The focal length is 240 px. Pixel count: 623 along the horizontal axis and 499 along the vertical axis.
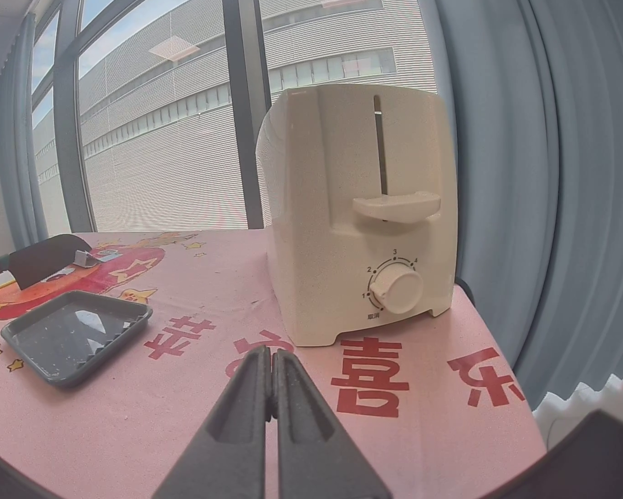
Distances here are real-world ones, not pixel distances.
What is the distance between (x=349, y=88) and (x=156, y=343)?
0.219 meters

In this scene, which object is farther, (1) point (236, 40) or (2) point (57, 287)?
(1) point (236, 40)

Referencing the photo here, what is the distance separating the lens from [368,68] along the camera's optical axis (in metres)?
0.645

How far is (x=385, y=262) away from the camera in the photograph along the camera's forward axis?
0.468ft

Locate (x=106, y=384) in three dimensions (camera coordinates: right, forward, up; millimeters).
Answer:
(-127, 107, -92)

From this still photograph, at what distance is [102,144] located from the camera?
100.6 centimetres

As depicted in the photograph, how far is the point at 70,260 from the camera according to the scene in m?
0.299

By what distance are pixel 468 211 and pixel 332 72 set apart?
60.4cm

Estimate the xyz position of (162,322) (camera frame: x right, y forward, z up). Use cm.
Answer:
(-12.8, 17.9, -6.7)

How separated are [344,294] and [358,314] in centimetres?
1.8

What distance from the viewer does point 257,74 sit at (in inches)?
26.53

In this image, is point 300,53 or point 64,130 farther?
point 64,130

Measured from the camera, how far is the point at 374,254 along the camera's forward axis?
0.140 meters

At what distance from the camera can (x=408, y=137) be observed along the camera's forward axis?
0.131 metres

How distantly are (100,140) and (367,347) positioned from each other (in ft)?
5.661

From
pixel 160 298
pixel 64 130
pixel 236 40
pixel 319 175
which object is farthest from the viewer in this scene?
pixel 64 130

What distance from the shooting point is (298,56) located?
0.674 m

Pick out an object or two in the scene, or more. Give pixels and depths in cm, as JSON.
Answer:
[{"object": "dial", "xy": [397, 289], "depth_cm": 13.6}]
